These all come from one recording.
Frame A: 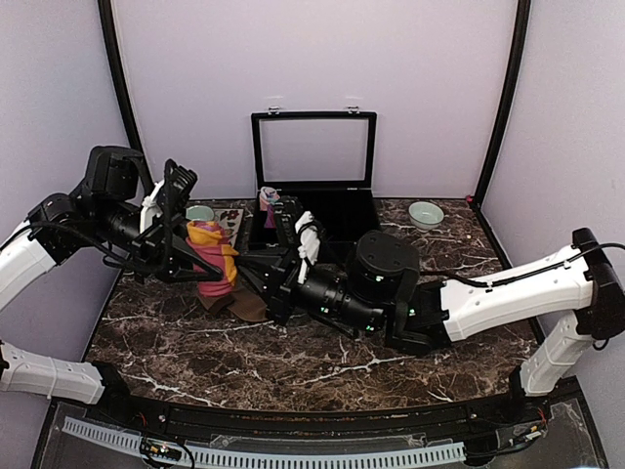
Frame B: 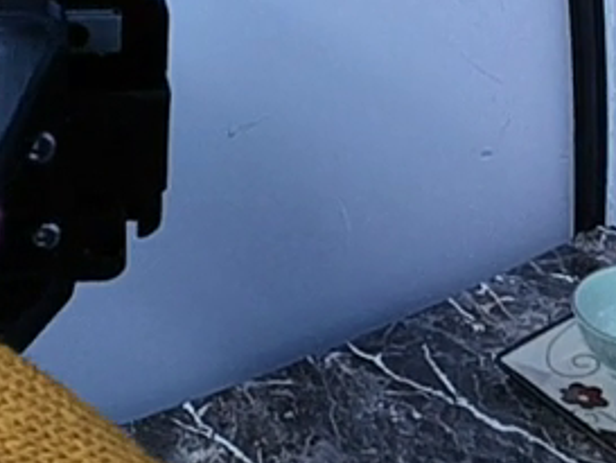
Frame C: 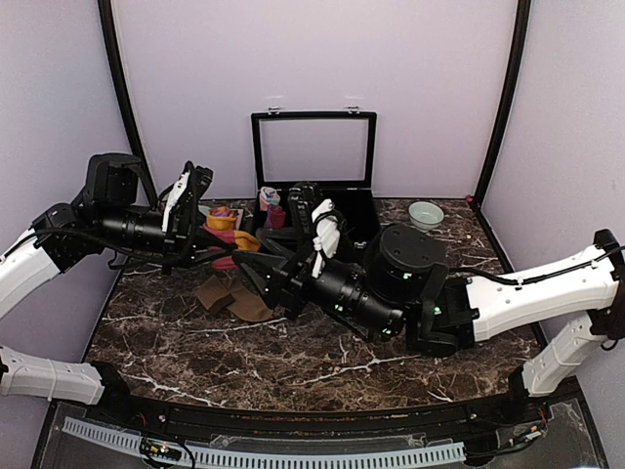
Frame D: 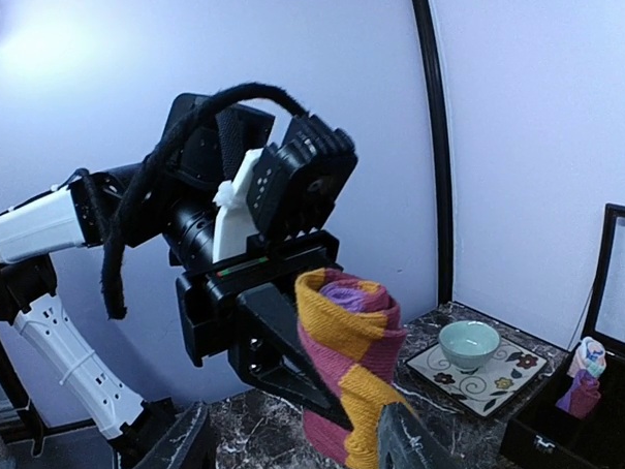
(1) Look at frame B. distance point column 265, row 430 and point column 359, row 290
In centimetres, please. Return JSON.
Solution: {"result_cm": 20.4}
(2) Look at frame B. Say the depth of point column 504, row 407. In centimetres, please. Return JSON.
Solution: {"result_cm": 61.1}
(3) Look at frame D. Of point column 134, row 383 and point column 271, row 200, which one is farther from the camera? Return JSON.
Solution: {"result": "point column 134, row 383"}
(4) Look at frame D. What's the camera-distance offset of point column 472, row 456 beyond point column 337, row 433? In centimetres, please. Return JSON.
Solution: {"result_cm": 26.3}
